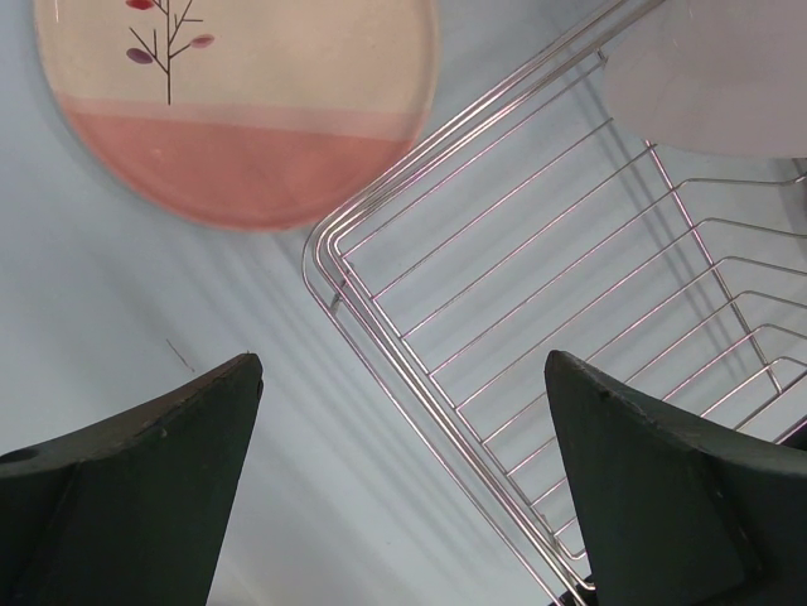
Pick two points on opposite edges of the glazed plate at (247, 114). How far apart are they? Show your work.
Real size ≈ 19.8 cm
Edges: (64, 114), (426, 114)
Size in pixels = 426 − 64 = 362 px
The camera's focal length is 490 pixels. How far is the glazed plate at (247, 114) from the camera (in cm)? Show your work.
Depth = focal length × real size / size in pixels = 490 × 19.8 / 362 = 26.8 cm
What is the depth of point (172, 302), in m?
0.292
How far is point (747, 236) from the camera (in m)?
0.356
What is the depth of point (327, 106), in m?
0.286
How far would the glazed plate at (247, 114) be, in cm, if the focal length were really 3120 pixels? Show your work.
Depth = focal length × real size / size in pixels = 3120 × 19.8 / 362 = 170.7 cm
